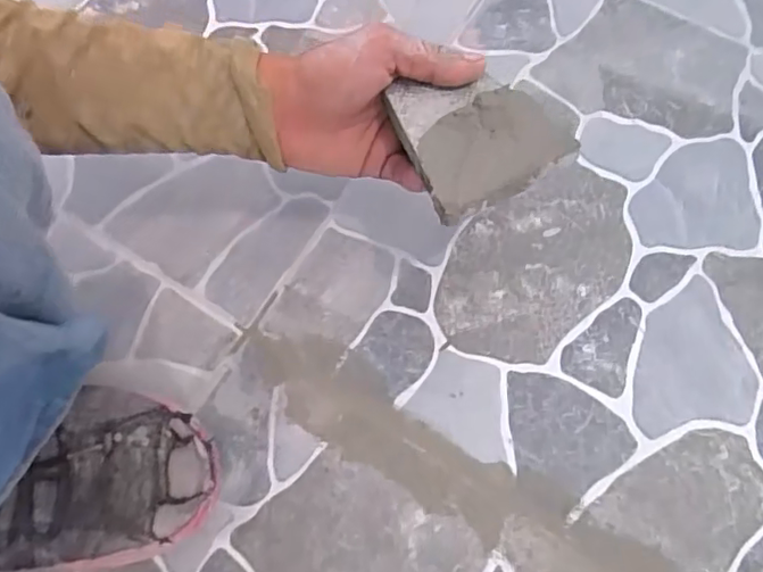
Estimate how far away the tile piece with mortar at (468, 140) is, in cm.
35.4
